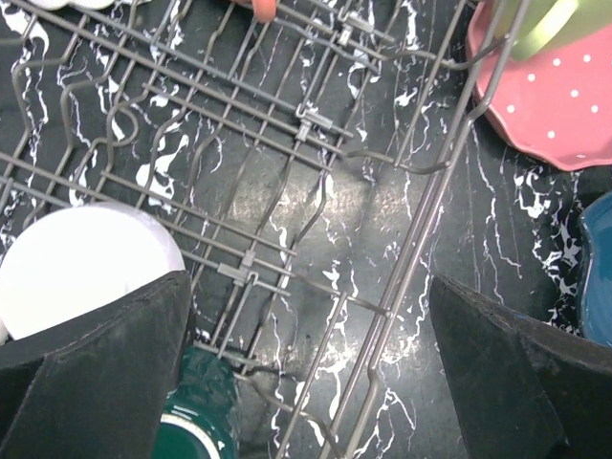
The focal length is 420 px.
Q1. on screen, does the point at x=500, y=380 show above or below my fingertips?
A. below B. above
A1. A

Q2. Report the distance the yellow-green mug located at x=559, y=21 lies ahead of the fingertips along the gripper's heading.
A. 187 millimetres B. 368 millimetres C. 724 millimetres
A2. A

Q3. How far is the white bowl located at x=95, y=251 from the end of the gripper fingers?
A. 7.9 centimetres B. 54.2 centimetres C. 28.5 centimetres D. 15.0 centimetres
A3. D

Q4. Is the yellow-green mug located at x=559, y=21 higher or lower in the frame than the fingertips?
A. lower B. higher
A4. B

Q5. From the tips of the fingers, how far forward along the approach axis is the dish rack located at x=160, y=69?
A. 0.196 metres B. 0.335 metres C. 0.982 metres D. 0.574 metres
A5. A

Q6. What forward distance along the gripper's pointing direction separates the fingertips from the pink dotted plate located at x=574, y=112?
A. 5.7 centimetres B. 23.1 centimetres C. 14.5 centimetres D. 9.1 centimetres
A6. B

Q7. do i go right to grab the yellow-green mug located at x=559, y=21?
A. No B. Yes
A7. B

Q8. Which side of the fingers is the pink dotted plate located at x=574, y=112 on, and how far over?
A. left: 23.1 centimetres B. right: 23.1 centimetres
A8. B

